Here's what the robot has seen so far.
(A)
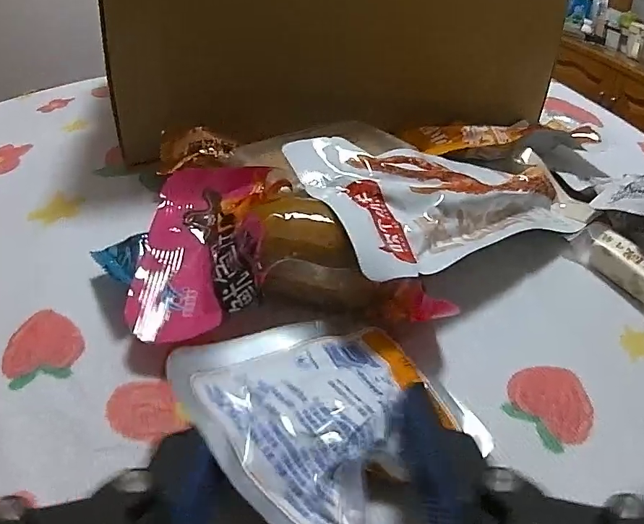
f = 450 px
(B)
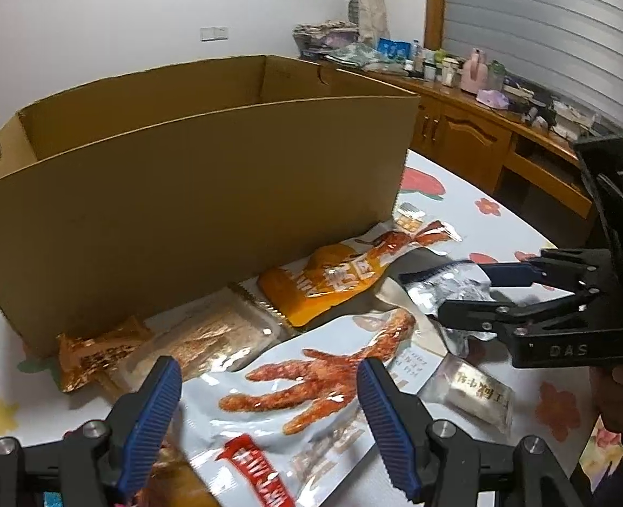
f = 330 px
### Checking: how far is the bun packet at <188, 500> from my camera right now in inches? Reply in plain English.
Relative to the camera, the bun packet at <188, 500> sits at a depth of 3.5 inches.

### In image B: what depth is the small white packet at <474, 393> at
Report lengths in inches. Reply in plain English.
The small white packet at <474, 393> appears at a camera distance of 6.2 inches.

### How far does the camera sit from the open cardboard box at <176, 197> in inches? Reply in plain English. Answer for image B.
The range from the camera to the open cardboard box at <176, 197> is 6.1 inches.

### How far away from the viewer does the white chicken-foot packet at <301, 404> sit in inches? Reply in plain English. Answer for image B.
The camera sees the white chicken-foot packet at <301, 404> at a depth of 5.1 inches.

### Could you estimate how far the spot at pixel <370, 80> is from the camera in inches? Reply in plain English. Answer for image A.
The estimated depth of the spot at pixel <370, 80> from the camera is 9.7 inches.

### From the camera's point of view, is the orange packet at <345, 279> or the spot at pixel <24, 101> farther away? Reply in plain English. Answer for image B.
Comparing how far the spot at pixel <24, 101> and the orange packet at <345, 279> are from the camera, the farther is the spot at pixel <24, 101>.

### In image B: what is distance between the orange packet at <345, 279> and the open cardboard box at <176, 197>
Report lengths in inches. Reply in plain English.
The orange packet at <345, 279> and the open cardboard box at <176, 197> are 4.5 inches apart.

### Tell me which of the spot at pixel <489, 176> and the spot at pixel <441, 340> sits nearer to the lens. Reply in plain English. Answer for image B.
The spot at pixel <489, 176> and the spot at pixel <441, 340> differ in depth, and the closer of them is the spot at pixel <441, 340>.

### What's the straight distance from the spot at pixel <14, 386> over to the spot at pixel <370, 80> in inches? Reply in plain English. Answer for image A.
The spot at pixel <14, 386> and the spot at pixel <370, 80> sit about 9.3 inches from each other.

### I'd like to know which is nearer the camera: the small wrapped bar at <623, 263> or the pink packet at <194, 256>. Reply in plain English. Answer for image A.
Checking the small wrapped bar at <623, 263> against the pink packet at <194, 256>, the one with less depth is the pink packet.

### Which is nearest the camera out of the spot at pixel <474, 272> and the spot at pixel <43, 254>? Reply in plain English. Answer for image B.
Comparing the spot at pixel <474, 272> with the spot at pixel <43, 254>, the nearer to the camera is the spot at pixel <43, 254>.

